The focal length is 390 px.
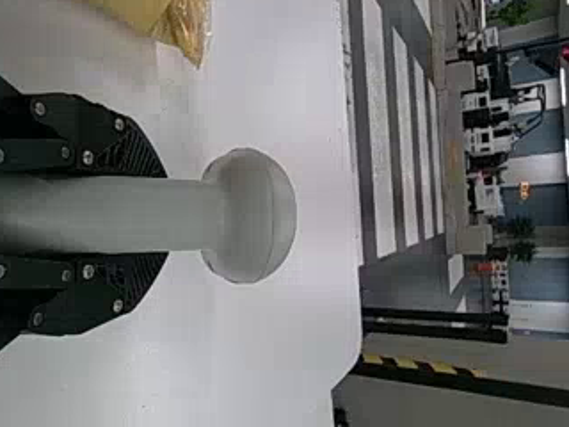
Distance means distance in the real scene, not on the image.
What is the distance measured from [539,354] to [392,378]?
1416 mm

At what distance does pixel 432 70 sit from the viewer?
18.807 ft

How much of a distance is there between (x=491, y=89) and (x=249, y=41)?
973.2 cm

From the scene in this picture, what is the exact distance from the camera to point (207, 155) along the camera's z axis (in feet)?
0.964

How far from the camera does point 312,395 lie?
422mm

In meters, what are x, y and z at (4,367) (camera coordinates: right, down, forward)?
(-0.126, 0.070, 0.174)

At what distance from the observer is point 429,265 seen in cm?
476.2

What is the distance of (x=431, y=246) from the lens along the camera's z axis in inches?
195.81

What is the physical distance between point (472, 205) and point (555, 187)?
19.736 ft

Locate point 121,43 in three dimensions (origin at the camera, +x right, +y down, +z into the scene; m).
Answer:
(-0.099, -0.103, 0.234)

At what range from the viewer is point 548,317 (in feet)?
39.194

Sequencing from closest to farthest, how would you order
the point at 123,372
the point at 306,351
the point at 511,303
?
the point at 123,372 → the point at 306,351 → the point at 511,303

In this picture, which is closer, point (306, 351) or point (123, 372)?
point (123, 372)

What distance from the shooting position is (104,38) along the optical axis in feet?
0.734

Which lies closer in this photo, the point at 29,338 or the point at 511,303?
the point at 29,338

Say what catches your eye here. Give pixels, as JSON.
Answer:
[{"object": "pale grey handheld scanner", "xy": [253, 216]}]

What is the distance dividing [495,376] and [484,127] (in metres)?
7.316

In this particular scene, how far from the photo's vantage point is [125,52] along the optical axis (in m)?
0.236
